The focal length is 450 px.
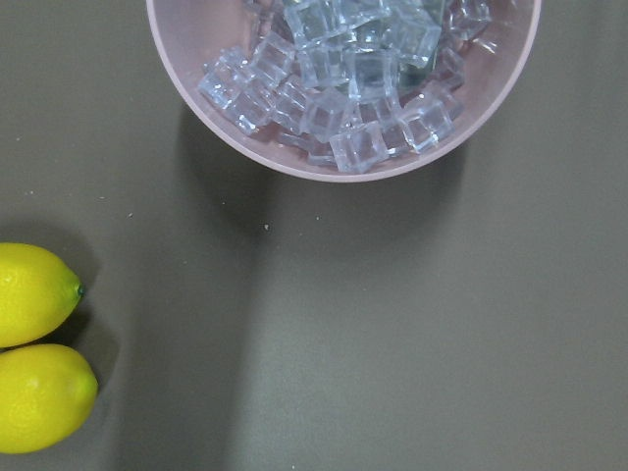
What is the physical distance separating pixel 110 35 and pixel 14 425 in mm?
266

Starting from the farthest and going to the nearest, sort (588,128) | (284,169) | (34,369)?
(588,128) > (34,369) > (284,169)

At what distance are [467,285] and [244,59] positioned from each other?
0.217m

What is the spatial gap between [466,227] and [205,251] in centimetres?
19.1

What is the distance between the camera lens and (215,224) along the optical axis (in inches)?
13.04

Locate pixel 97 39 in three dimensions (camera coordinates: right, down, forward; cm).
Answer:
(-15.7, -14.0, 32.7)

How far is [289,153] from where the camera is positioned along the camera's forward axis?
0.288 m

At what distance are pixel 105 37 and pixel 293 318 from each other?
0.245 meters

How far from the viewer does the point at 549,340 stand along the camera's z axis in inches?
13.09

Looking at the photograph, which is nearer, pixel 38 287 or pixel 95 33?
pixel 38 287

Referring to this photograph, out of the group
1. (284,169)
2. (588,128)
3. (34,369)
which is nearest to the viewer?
(284,169)

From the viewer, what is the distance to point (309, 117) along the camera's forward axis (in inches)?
10.20

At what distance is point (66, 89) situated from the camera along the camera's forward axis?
328mm

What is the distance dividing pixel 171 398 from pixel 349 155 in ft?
0.736

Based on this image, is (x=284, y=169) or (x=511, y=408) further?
(x=511, y=408)

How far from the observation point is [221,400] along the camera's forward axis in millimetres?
336

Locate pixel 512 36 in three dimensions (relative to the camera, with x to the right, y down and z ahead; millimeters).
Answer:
(107, -107, 246)

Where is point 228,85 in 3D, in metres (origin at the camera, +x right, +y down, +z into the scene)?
(-0.050, -0.085, 0.261)

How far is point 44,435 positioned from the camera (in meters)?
0.279

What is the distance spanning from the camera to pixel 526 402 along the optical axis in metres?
0.334

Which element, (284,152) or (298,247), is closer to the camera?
(284,152)

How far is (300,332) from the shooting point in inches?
13.14

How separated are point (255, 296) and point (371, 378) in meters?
0.104
